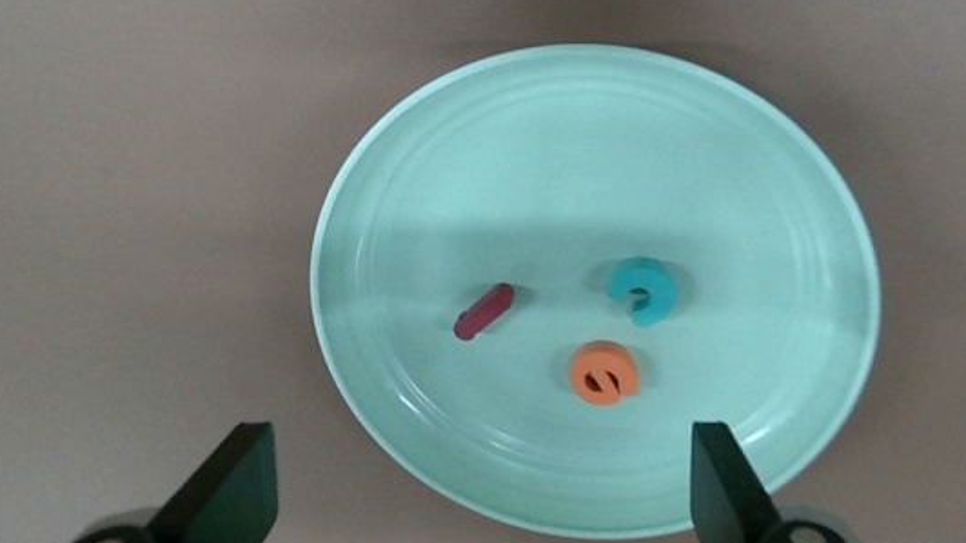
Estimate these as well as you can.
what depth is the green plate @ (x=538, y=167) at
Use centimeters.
In camera coordinates, the green plate @ (x=538, y=167) has a depth of 25.0 cm.
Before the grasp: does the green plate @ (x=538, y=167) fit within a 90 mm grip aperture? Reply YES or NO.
NO
